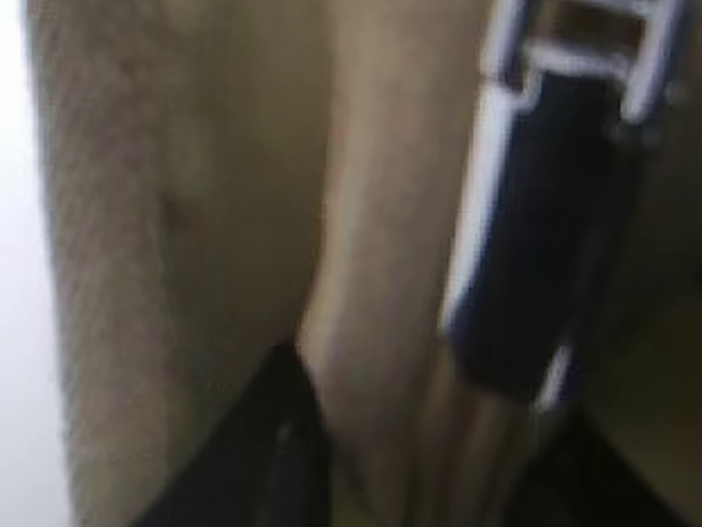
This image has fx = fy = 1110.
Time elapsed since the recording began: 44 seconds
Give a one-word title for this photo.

Closeup

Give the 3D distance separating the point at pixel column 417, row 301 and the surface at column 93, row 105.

1.2 inches

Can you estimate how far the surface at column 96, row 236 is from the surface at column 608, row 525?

1.9 inches

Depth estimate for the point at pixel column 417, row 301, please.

3.4 inches

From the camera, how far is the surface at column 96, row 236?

3.8 inches

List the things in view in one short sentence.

There is tan fabric-like material, a dark piece with shiny silver edges, and black gripper tips at the bottom.

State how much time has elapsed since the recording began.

44 seconds

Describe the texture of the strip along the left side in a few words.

Fine, woven-looking ribbing

